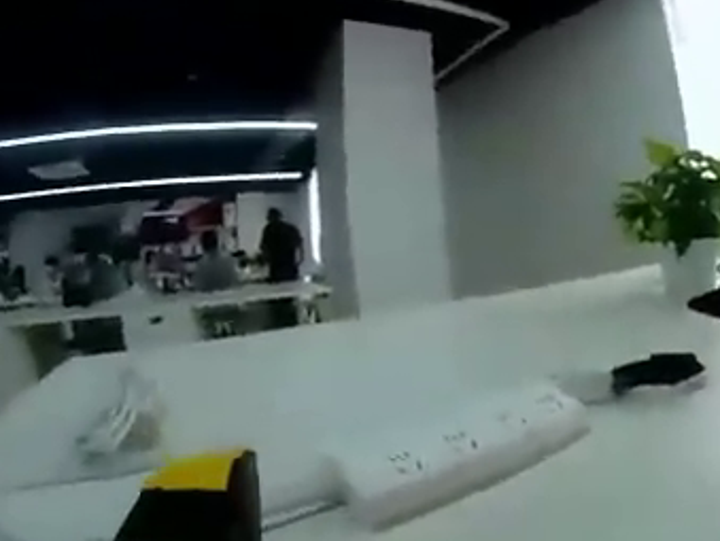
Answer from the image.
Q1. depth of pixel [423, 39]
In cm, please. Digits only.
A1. 310

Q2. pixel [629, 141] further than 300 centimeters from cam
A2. no

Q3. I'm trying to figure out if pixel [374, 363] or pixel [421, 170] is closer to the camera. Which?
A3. pixel [374, 363]

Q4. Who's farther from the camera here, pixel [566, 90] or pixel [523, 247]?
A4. pixel [523, 247]

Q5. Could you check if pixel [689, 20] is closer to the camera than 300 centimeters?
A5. yes

